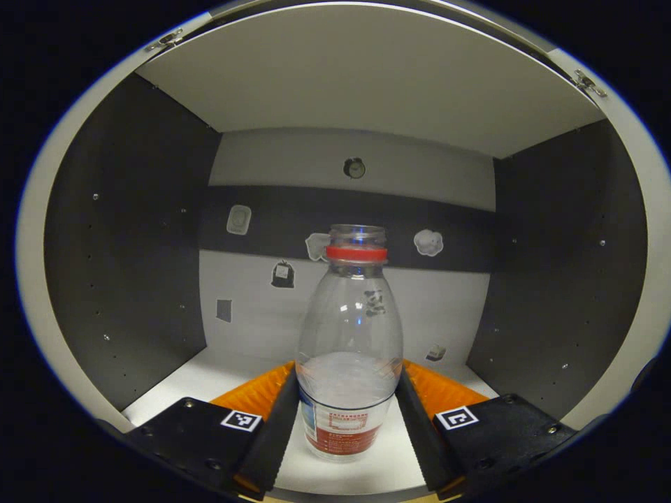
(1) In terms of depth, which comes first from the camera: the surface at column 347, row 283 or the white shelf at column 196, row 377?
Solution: the surface at column 347, row 283
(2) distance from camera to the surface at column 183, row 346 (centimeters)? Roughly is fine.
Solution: 26 centimeters
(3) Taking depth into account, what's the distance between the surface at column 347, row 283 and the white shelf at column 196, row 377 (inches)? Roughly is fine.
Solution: 13 inches
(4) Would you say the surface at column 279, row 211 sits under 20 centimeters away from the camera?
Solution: no
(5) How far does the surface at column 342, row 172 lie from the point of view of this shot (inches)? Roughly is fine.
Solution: 12 inches
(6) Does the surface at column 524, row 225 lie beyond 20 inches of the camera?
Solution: no
